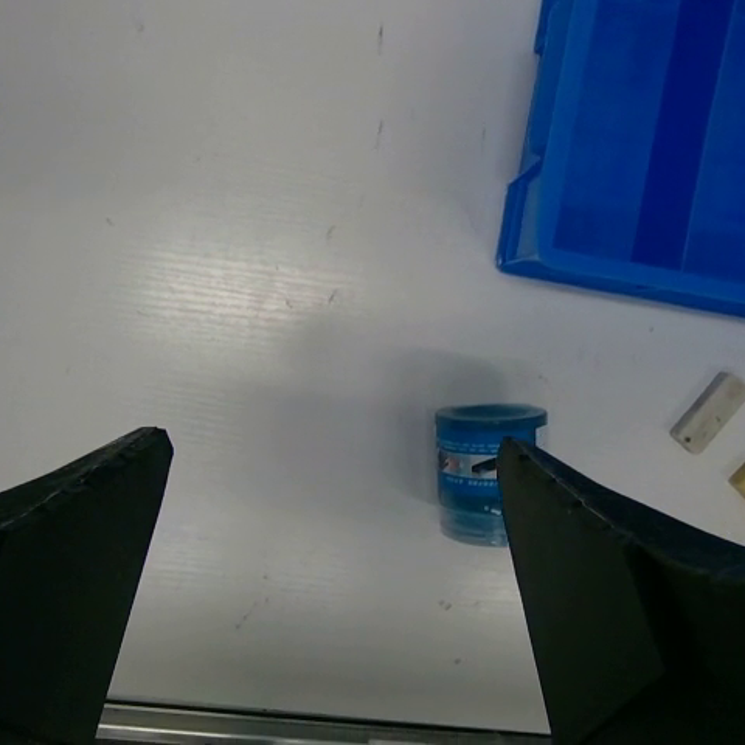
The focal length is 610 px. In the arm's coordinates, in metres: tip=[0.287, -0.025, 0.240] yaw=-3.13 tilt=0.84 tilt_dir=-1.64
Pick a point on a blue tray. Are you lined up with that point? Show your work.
Blue tray: pixel (683, 179)
Going straight down, the gripper lands at: (313, 388)
Offset right in the image ≈ 0.208 m
Offset up in the image ≈ 0.121 m
Image right, in the arm's axes = (cos(yaw), sin(yaw)) = (cos(-3.13), sin(-3.13)) = (-1.000, -0.012)
Image up, in the arm's axes = (-sin(yaw), cos(yaw)) = (0.012, -1.000)
Move = offset right · image right + offset up · image up = 0.208 · (-1.000, -0.012) + 0.121 · (0.012, -1.000) = (-0.207, -0.123) m
New position = tip + move = (0.287, -0.025) + (-0.207, -0.123) = (0.080, -0.148) m
Length of the move = √((-0.207)² + (-0.123)²) = 0.241 m
Lined up (within 0.02 m)? 0.241 ≥ 0.02, so no
